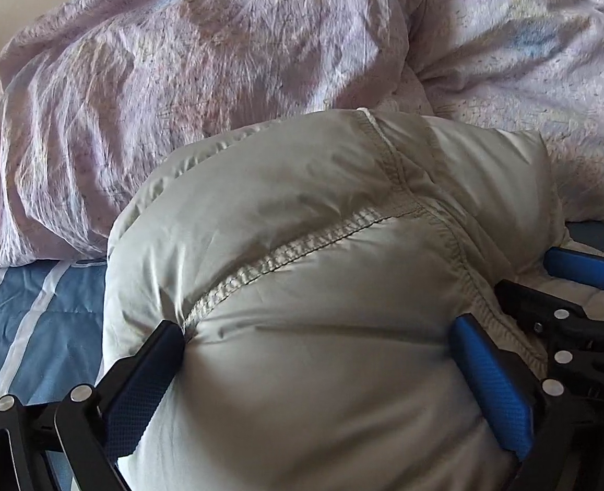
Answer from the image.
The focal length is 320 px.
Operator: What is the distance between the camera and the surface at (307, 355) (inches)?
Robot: around 3.8 inches
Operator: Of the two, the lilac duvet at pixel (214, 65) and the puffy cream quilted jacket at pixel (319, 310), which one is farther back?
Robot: the lilac duvet
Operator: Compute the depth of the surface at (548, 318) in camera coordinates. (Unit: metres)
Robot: around 0.102 metres
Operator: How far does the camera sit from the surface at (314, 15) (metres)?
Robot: around 0.207 metres
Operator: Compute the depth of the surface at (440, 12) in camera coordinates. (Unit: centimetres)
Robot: around 22.5 centimetres
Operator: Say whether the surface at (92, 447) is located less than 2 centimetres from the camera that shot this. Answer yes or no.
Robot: no
